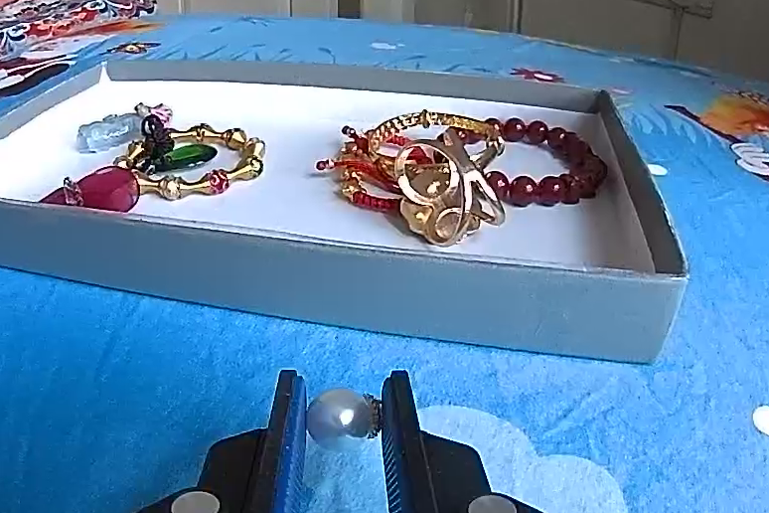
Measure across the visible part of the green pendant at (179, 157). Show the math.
Real size ≈ 3.3 cm
Edges: (148, 165), (216, 148)
Apparent size = sqrt((216 - 148)^2 + (165 - 148)^2) = 70 px
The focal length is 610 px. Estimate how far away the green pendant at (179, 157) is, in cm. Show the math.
Distance = focal length * real size / apparent size = 610 * 3.3 / 70 = 28.8 cm
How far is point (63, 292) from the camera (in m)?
0.201
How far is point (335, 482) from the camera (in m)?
0.138
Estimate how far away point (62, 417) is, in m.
0.152
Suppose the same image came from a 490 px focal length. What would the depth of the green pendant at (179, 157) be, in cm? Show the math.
Distance = focal length * real size / apparent size = 490 * 3.3 / 70 = 23.1 cm
